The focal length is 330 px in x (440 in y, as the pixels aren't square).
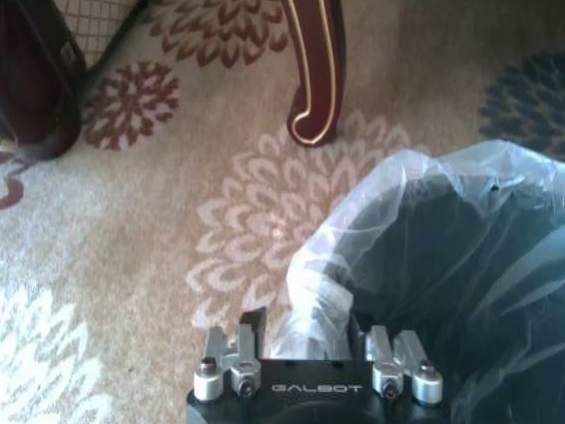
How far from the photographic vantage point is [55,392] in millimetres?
449

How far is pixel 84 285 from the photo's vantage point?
20.50 inches

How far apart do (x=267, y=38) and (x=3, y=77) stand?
0.492 m

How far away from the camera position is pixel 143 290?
50.7 cm

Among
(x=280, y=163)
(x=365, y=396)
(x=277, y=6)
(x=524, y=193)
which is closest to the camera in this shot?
(x=365, y=396)

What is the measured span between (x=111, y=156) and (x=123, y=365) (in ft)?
1.061

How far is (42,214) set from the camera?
59.2 centimetres

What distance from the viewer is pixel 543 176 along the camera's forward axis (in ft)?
0.658

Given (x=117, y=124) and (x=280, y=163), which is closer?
(x=280, y=163)

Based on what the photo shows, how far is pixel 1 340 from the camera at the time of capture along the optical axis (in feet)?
1.609

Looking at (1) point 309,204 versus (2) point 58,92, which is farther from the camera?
(2) point 58,92

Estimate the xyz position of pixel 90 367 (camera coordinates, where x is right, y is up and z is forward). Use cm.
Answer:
(-27.1, -16.4, 46.1)

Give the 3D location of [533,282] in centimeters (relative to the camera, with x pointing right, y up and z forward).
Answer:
(17.4, -3.6, 22.0)

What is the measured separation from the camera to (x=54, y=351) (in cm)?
47.6

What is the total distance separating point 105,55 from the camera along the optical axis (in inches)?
30.87

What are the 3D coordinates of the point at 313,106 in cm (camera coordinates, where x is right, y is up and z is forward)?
(5.0, 13.1, 53.6)

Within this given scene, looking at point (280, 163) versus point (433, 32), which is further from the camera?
point (433, 32)

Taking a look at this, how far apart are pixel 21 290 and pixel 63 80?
29.9cm

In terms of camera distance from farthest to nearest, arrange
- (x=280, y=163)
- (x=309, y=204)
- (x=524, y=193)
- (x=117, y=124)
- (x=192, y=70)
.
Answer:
(x=192, y=70) → (x=117, y=124) → (x=280, y=163) → (x=309, y=204) → (x=524, y=193)

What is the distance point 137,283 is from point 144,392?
0.130 metres

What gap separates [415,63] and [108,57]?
0.698 meters

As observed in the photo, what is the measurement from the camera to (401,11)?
73.8 cm

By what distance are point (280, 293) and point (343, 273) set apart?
0.285m
